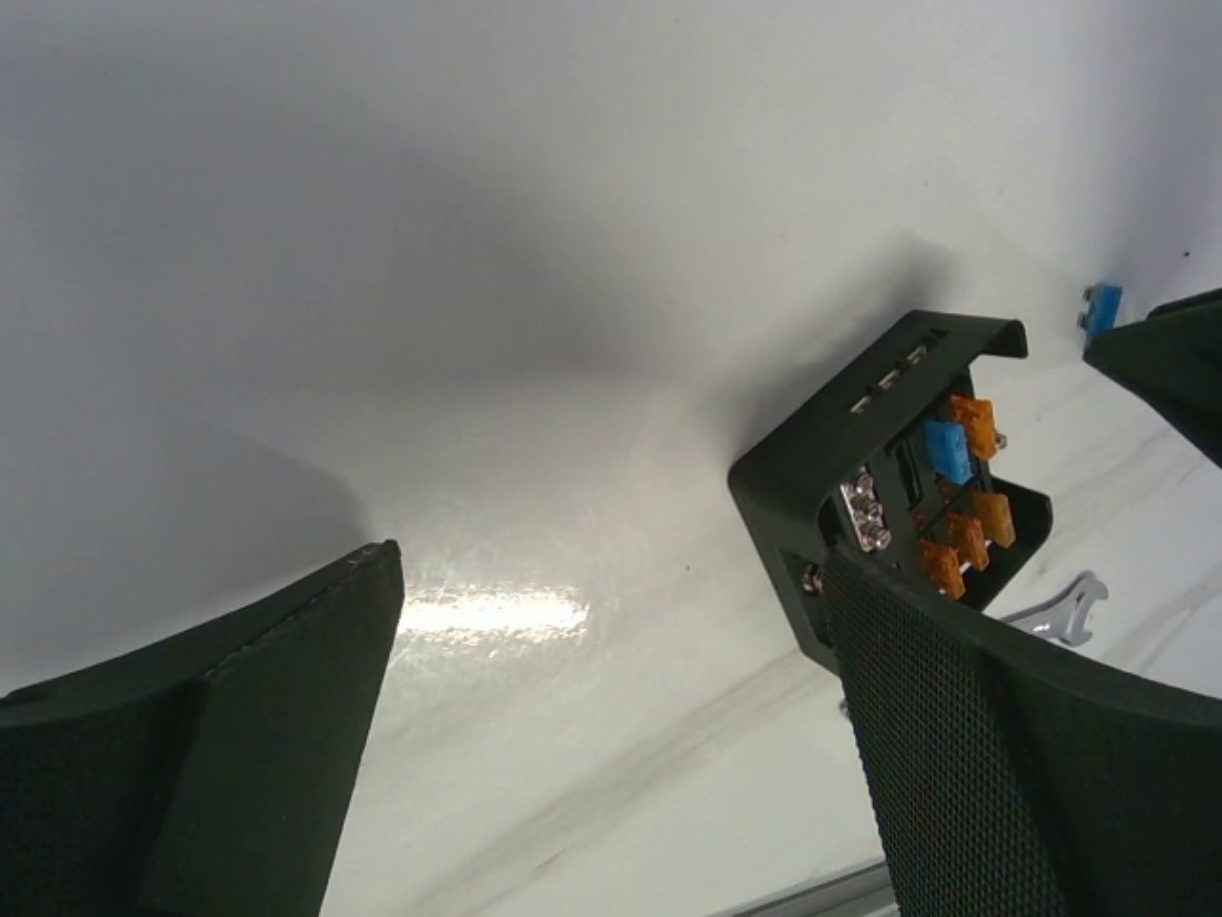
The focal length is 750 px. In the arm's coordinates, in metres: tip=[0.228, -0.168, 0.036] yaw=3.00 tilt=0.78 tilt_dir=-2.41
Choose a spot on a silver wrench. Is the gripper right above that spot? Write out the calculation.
Silver wrench: at (1058, 619)
Where the gripper would land: (517, 507)
Gap right in the image ≈ 0.257 m
Gap up in the image ≈ -0.105 m
Image right, in the arm's axes = (cos(yaw), sin(yaw)) = (cos(3.00), sin(3.00)) = (-0.990, 0.141)
Image up, in the arm's axes = (-sin(yaw), cos(yaw)) = (-0.141, -0.990)
Move = gap right × image right + gap up × image up = 0.257 × (-0.990, 0.141) + (-0.105) × (-0.141, -0.990) = (-0.240, 0.140) m
New position = tip + move = (0.228, -0.168) + (-0.240, 0.140) = (-0.012, -0.028) m
Distance to move = √((-0.240)² + 0.140²) = 0.278 m
Lined up (within 0.02 m)? 0.278 ≥ 0.02, so no
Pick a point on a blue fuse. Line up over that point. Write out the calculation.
Blue fuse: at (944, 438)
Where the gripper would land: (517, 507)
Gap right in the image ≈ 0.112 m
Gap up in the image ≈ 0.007 m
Image right, in the arm's axes = (cos(yaw), sin(yaw)) = (cos(3.00), sin(3.00)) = (-0.990, 0.141)
Image up, in the arm's axes = (-sin(yaw), cos(yaw)) = (-0.141, -0.990)
Move = gap right × image right + gap up × image up = 0.112 × (-0.990, 0.141) + 0.007 × (-0.141, -0.990) = (-0.112, 0.009) m
New position = tip + move = (0.228, -0.168) + (-0.112, 0.009) = (0.116, -0.159) m
Distance to move = √((-0.112)² + 0.009²) = 0.112 m
Lined up before the move (within 0.02 m)? 0.112 ≥ 0.02, so no
